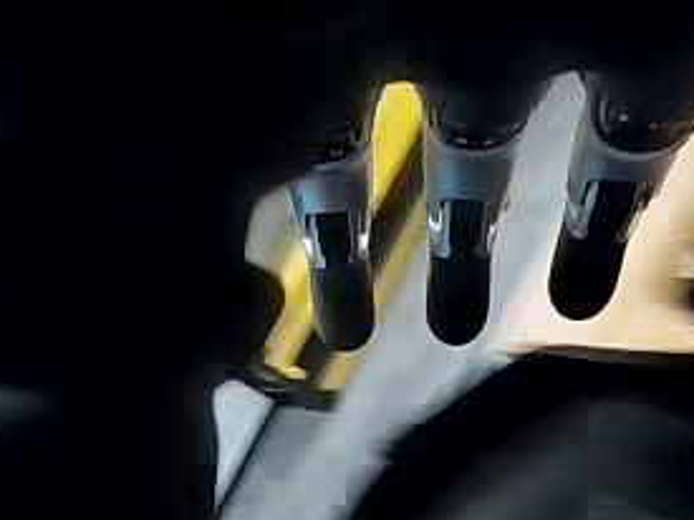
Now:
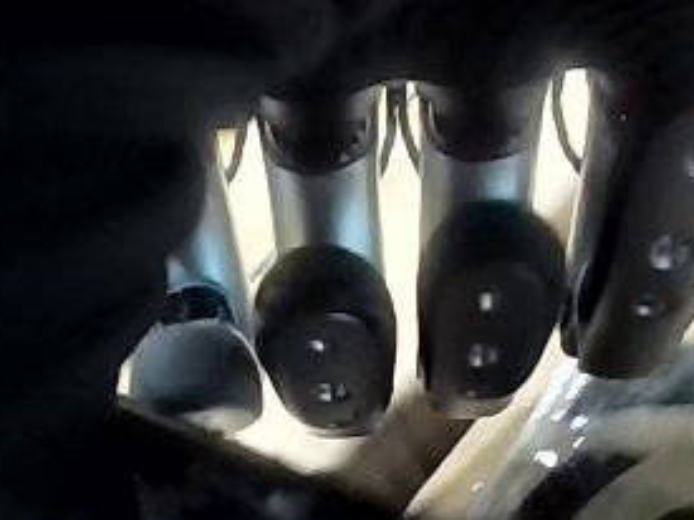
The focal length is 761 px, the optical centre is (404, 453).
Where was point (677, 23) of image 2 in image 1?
on the gripper
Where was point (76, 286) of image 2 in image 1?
on the gripper
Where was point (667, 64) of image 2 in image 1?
on the gripper
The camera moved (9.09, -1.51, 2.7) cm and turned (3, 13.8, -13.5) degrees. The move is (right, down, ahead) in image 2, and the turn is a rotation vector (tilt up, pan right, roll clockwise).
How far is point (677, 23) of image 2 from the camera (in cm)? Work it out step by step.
Same point in image 1: it moves with the camera, so can't triangulate
Estimated depth ≈ 6.2 cm
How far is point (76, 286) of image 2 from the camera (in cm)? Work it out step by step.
Same point in image 1: it moves with the camera, so can't triangulate
Estimated depth ≈ 4.8 cm
